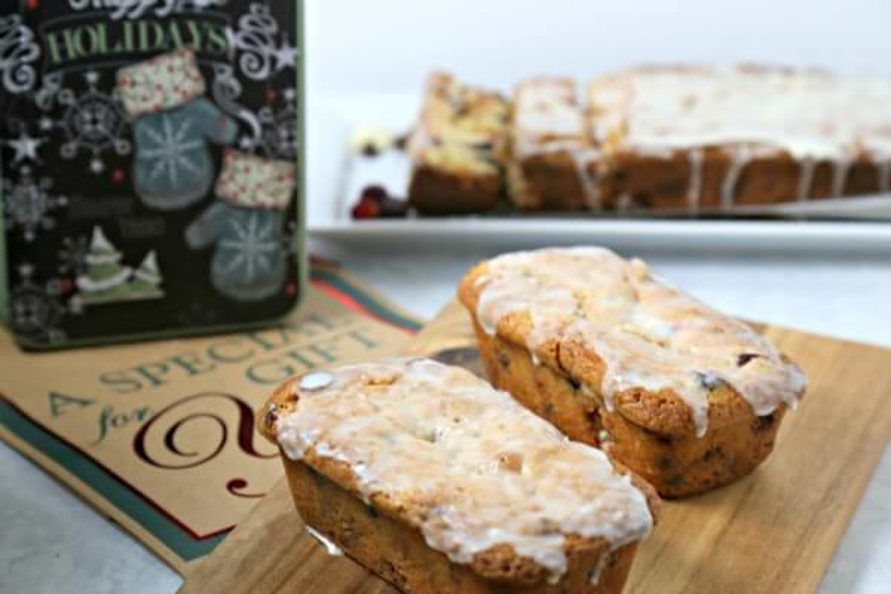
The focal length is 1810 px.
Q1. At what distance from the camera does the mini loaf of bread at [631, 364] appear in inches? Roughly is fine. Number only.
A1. 25

